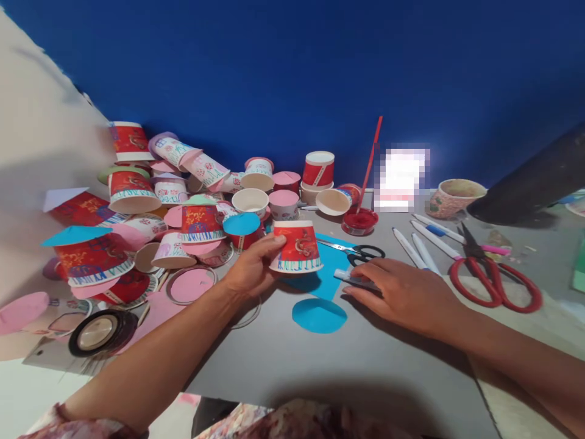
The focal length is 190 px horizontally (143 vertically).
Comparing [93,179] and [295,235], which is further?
[93,179]

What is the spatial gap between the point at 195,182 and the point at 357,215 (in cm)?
36.2

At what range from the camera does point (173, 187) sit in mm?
366

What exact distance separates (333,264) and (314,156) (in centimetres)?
27.0

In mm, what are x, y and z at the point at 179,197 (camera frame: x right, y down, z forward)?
(-222, -58, 368)

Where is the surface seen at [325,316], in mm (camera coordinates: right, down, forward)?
(46, 182, 275)

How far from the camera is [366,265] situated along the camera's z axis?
0.269 m

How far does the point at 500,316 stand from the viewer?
270 mm

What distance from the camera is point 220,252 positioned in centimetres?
33.4

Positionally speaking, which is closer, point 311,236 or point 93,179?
point 311,236

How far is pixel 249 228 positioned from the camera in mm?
317

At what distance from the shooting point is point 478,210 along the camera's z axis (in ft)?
1.344

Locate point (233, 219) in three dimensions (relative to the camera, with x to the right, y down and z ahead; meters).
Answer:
(-0.100, 0.001, 0.322)

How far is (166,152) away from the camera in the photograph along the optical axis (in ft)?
1.157

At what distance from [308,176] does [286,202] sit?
8.4 cm

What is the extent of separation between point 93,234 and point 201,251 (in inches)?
5.46

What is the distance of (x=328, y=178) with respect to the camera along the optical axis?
39.7 centimetres

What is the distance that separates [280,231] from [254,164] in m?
0.225

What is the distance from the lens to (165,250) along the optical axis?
12.19 inches

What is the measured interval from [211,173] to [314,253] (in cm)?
27.7
